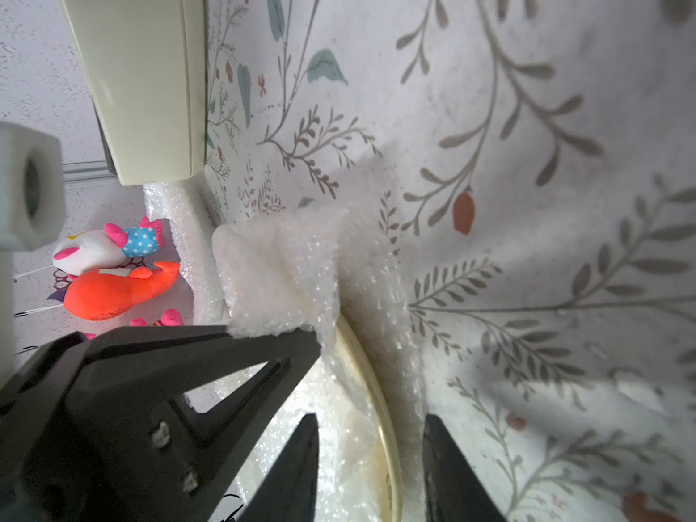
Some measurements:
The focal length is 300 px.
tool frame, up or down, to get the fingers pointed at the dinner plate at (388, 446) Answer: Down
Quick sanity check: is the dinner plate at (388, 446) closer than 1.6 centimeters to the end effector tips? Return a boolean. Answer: False
